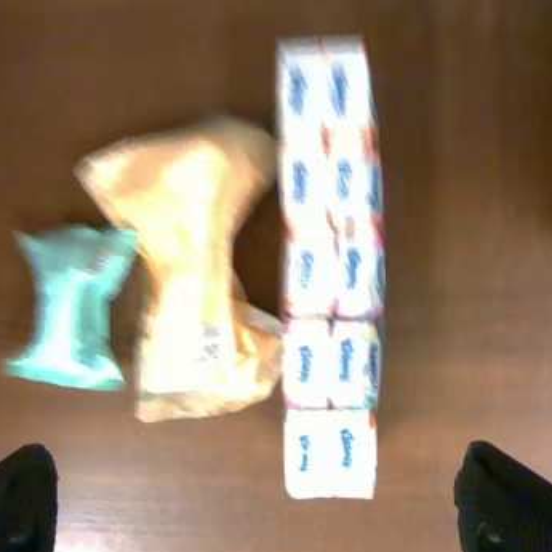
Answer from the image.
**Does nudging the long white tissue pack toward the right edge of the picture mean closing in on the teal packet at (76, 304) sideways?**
No

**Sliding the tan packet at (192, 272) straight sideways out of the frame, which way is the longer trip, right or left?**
Right

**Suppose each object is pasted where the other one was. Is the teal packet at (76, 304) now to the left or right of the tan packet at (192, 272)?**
Right

